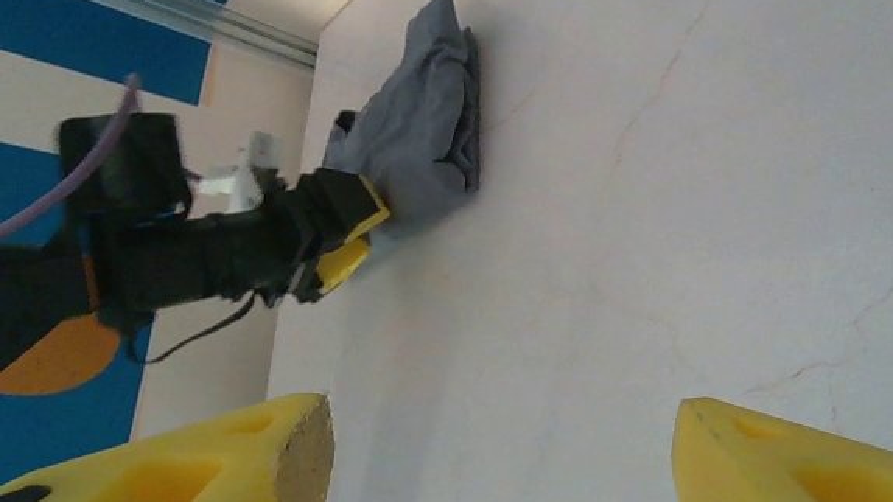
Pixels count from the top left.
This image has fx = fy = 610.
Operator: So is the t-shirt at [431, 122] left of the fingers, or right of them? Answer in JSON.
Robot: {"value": "left"}
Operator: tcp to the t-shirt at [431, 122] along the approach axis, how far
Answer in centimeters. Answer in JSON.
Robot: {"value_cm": 36.9}
